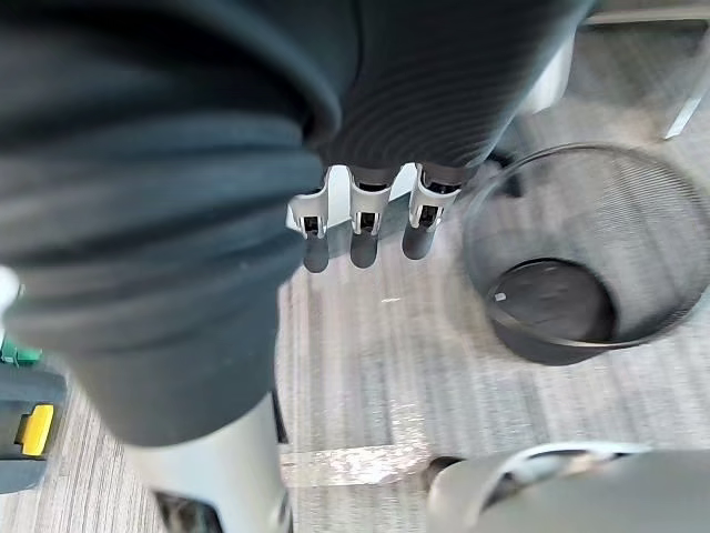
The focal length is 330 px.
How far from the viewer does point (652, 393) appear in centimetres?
43.4

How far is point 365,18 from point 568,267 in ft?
1.812

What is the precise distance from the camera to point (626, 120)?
549 millimetres

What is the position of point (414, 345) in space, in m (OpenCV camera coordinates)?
(0.121, 0.116, 0.590)

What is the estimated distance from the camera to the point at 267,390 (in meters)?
0.067

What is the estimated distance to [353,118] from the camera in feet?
0.223

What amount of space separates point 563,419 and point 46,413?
3.742 ft

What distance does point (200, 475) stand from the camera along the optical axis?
0.062 m

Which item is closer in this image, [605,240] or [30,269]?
[30,269]

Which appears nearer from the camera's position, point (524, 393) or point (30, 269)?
point (30, 269)

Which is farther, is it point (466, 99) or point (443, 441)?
point (443, 441)

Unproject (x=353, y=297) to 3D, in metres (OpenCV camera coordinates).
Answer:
(0.016, 0.034, 0.675)

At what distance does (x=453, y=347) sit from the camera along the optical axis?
1.842ft

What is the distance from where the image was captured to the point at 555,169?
58.0 centimetres

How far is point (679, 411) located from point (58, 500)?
1315 millimetres

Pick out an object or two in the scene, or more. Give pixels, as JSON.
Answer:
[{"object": "black mesh bin", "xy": [584, 268]}]

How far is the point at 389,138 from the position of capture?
0.075 metres

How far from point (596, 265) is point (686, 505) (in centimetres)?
44.7
